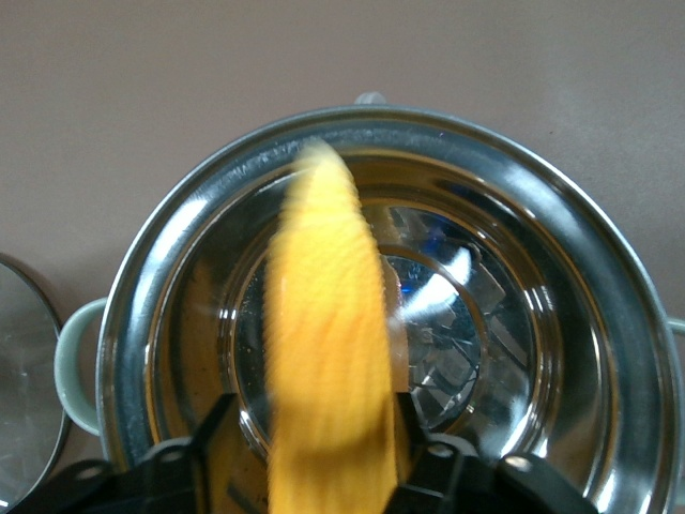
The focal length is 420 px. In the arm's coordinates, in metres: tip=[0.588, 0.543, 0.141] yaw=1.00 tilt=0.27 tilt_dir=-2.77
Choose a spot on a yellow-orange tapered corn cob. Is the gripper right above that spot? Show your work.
Yellow-orange tapered corn cob: pixel (320, 353)
Where the gripper would land: (317, 409)
Error right in the picture ≈ 0.001 m
Error up in the picture ≈ 0.022 m
Picture right, in the arm's axes = (cos(yaw), sin(yaw)) = (cos(1.00), sin(1.00)) = (0.540, 0.841)
Picture up, in the arm's axes = (-sin(yaw), cos(yaw)) = (-0.841, 0.540)
Move = error right · picture right + error up · picture up = 0.001 · (0.540, 0.841) + 0.022 · (-0.841, 0.540) = (-0.018, 0.013) m
Target = tip + move = (0.588, 0.543) + (-0.018, 0.013) = (0.570, 0.556) m
Length of the move = √((-0.018)² + 0.013²) = 0.022 m
Lined up (within 0.02 m)? 0.022 ≥ 0.02, so no
